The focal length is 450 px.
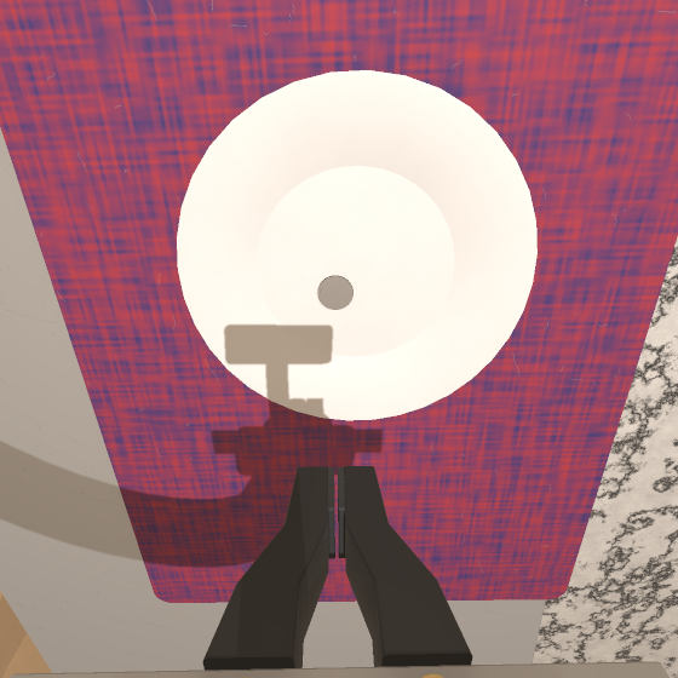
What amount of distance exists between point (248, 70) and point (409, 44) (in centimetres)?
9.2

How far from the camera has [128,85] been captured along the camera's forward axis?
26.1 centimetres

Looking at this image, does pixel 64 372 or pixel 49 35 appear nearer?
pixel 49 35

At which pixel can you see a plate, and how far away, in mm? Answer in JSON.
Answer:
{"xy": [368, 220], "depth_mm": 290}

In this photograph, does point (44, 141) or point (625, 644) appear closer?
point (44, 141)

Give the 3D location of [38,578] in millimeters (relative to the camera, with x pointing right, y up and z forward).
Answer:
(-309, -246, 461)

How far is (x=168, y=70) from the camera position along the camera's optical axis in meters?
0.257

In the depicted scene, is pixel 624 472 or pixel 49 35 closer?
pixel 49 35

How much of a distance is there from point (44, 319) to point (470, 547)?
419 mm

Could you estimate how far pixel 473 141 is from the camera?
0.851 ft

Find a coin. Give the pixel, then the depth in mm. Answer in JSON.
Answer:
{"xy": [335, 292], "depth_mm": 311}

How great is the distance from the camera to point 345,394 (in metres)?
0.341

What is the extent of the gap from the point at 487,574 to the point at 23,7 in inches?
22.23

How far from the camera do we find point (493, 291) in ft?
0.994

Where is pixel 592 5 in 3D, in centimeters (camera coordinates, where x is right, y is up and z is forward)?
(13.7, 18.0, 24.2)

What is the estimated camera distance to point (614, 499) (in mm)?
1566

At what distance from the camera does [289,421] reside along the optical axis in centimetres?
36.8

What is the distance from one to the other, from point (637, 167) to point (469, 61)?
0.125 meters

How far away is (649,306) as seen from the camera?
1.050ft
